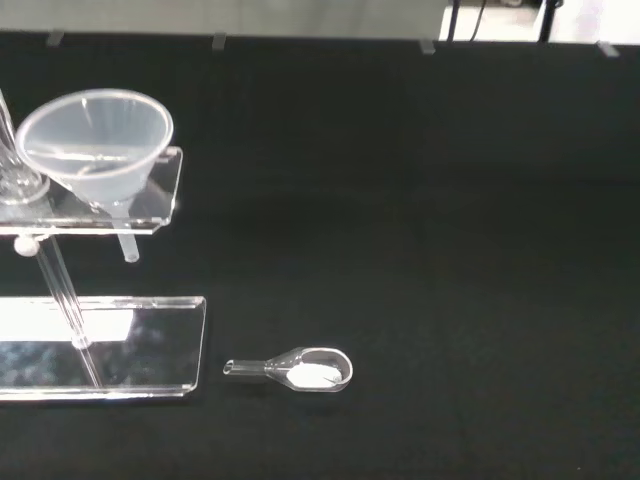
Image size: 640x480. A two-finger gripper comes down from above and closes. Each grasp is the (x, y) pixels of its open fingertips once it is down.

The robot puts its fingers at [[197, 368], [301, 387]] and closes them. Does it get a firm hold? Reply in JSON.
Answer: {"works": false, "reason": "slips"}

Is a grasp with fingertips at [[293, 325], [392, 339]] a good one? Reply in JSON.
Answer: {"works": false, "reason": "misses"}

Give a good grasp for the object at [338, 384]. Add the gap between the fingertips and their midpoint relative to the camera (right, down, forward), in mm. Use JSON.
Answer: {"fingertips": [[255, 364], [360, 374]], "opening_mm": 88, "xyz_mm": [-12, 108, 514]}

